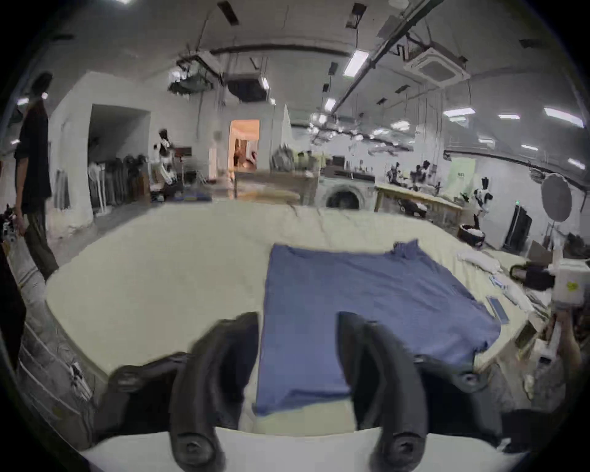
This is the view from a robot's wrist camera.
From the viewpoint of this photo, the shirt at pixel (351, 303) is 0.4m away.
From the viewpoint of this photo, the spot at pixel (429, 235) is 0.9m away.
From the viewpoint of this photo, the spot at pixel (184, 111) is 4.1m away.
From the viewpoint of this photo, the spot at pixel (286, 182) is 1.8m away.
